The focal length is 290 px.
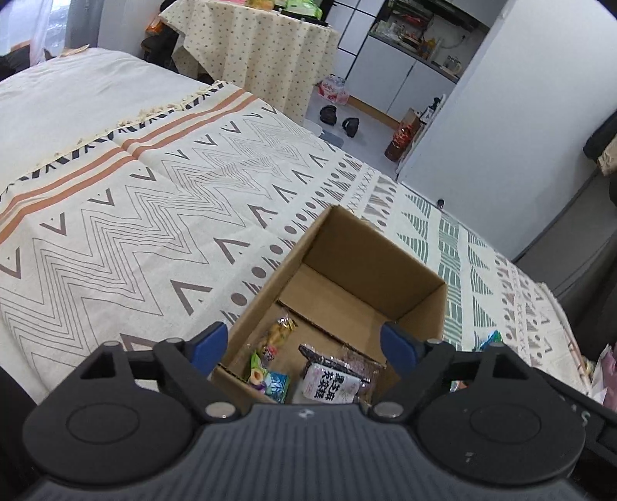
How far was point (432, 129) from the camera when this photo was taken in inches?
53.49

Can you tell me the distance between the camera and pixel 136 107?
0.480 m

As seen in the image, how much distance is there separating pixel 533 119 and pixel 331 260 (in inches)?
59.07

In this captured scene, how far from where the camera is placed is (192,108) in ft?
1.794

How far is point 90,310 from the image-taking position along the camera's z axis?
21.7 centimetres

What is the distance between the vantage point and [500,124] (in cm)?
111.2

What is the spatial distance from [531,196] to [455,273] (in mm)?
1304

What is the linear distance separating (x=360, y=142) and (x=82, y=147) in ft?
5.964

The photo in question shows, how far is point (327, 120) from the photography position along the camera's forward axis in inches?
73.90

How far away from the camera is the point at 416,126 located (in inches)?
67.83

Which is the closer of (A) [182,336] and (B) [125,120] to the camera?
(A) [182,336]

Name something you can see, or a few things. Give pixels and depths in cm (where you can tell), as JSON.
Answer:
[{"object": "dark chair", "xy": [594, 292]}, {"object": "dotted cloth", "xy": [255, 50], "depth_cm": 64.4}, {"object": "open cardboard box", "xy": [420, 305], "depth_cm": 30.6}, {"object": "bedspread", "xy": [154, 216], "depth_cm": 32.9}]

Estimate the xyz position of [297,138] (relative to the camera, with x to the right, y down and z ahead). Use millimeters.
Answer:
(-16, -264, 602)

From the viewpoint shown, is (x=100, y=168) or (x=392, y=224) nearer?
(x=100, y=168)

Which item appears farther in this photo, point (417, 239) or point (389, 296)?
point (417, 239)

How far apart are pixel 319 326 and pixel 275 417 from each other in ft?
0.793

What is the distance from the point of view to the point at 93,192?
0.316 metres

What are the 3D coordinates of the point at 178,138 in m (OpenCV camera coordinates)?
(-0.237, -0.224, 0.468)
